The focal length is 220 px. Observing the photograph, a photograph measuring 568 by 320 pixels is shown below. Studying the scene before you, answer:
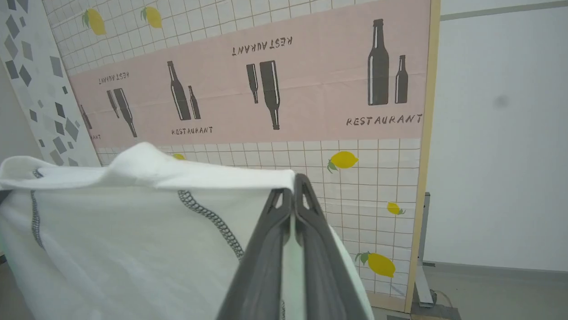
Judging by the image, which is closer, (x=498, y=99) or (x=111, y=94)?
(x=498, y=99)

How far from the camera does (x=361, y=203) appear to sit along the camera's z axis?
2.039ft

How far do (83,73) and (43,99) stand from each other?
0.232m

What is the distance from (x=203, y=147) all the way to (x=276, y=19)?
16.82 inches

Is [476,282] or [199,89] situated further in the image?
[476,282]

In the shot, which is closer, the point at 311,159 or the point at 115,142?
the point at 311,159

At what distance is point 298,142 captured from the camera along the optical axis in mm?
619

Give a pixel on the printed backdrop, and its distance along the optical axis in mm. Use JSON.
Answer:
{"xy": [311, 86], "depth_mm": 562}

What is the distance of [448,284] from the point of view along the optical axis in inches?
30.53

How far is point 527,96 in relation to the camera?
55.6cm

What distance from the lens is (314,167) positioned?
0.629 metres

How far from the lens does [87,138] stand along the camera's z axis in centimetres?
88.2

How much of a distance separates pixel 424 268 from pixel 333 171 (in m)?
0.586

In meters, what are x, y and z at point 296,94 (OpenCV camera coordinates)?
(0.034, -0.169, 0.580)

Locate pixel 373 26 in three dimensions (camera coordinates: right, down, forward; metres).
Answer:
(0.197, -0.291, 0.480)

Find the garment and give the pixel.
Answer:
(108, 249)

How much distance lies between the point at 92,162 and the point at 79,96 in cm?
26.9

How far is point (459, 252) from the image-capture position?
765mm

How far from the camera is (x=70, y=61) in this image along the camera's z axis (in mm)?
770
